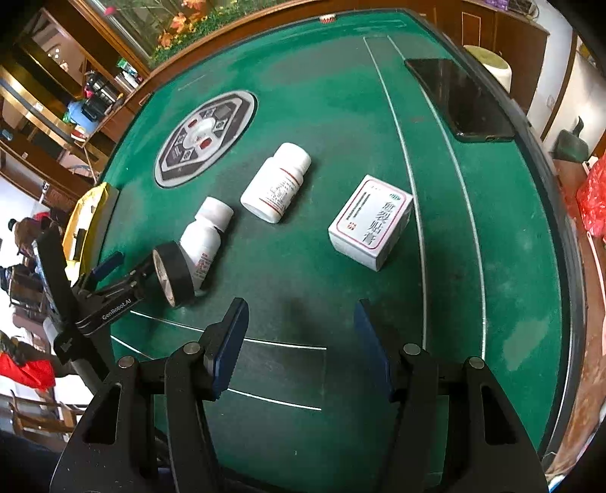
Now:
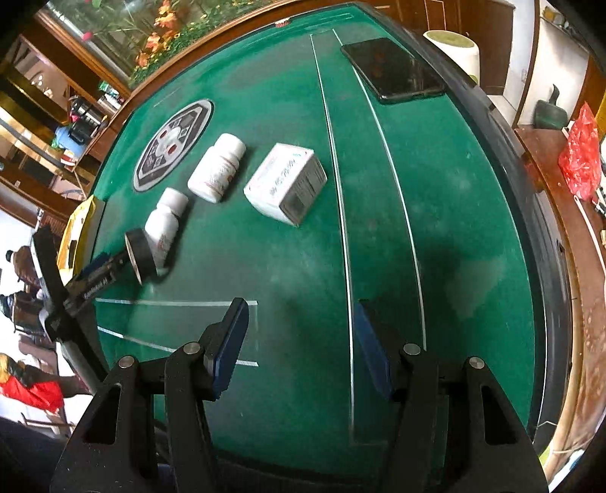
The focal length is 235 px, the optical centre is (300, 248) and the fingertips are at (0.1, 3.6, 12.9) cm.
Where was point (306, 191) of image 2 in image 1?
[395, 236]
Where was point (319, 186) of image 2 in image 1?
[403, 228]
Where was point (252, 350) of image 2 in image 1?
[317, 395]
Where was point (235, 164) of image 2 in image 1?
[299, 181]
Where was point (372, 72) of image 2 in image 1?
[444, 99]
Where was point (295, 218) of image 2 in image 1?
[379, 264]
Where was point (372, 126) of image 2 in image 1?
[450, 164]
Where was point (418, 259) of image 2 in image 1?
[487, 317]
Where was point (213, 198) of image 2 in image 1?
[271, 218]
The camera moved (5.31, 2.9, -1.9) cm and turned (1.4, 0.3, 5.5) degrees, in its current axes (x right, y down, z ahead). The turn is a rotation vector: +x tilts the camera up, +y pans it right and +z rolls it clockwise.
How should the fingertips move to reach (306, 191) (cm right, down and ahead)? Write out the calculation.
Same point in image 1: (395, 236)
Lens distortion: small
Without the rotation = (395, 236) rotated by (-1.4, -0.3, -5.5) degrees = (392, 233)
Shift in x = 392 - 306 = 86 px
Pixels from centre = 392 - 300 = 92 px
Depth = (focal length × move right - pixels from centre × move ahead) / shift = (235 × 5.31 - 92 × (-1.9)) / 86 = (1247.85 - (-174.8)) / 86 = 1422.65 / 86 = 16.5 cm
Right of the camera = (x - centre x) × depth / focal length = (306 - 300) × 16.5 / 235 = 0.4 cm
Down from the camera = (y - centre y) × depth / focal length = (191 - 248) × 16.5 / 235 = -4.0 cm
Offset = (right, down, depth) - fingertips = (0.4, -4.0, 16.5) - (0.1, 3.6, 12.9) = (0.3, -7.6, 3.6) cm
Is that point where the fingertips would close? no
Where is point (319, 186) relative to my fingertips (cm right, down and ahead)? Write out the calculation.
Same point in image 1: (403, 228)
Lens distortion: too large to triangulate
Depth ≈ 16.6 cm
Right of the camera ≈ 1.4 cm
Down from the camera ≈ -4.6 cm
Offset = (right, down, depth) - fingertips = (1.4, -4.6, 16.6) - (0.1, 3.6, 12.9) = (1.3, -8.2, 3.7) cm
Is that point where the fingertips would close? no
